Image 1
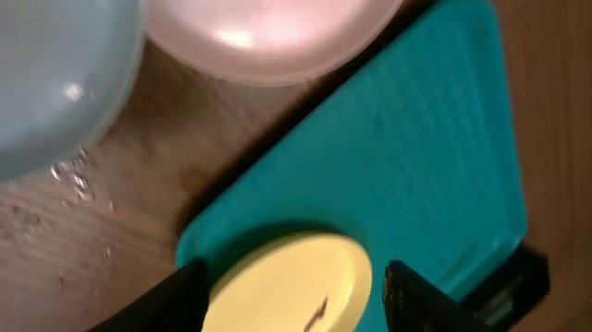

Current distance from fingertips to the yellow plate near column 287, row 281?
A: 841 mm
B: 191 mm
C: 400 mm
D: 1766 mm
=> B
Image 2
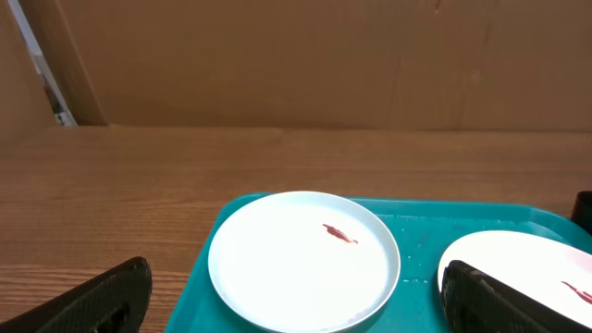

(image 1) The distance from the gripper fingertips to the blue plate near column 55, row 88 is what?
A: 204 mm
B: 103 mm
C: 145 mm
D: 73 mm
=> C
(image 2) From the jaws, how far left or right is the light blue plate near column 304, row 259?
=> right: 7 mm
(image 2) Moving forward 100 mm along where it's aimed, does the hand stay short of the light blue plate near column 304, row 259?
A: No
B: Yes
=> B
